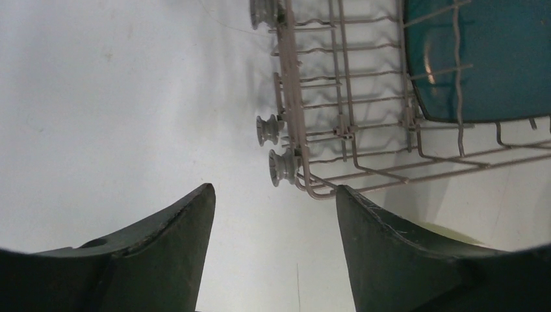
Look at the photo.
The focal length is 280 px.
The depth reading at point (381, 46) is 31.4 cm.
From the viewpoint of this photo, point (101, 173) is 27.2 cm away.
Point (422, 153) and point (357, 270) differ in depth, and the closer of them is point (357, 270).
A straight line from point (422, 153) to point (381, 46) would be 13.6 cm long.
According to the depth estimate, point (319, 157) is 31.2 cm from the camera.
